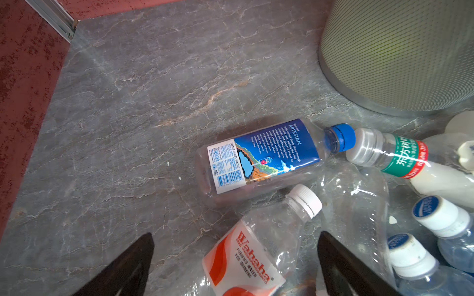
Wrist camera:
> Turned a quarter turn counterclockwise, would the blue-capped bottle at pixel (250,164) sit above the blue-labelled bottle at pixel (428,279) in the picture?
No
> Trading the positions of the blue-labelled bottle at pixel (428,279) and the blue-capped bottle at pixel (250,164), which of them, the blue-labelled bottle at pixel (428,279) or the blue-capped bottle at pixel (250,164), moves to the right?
The blue-capped bottle
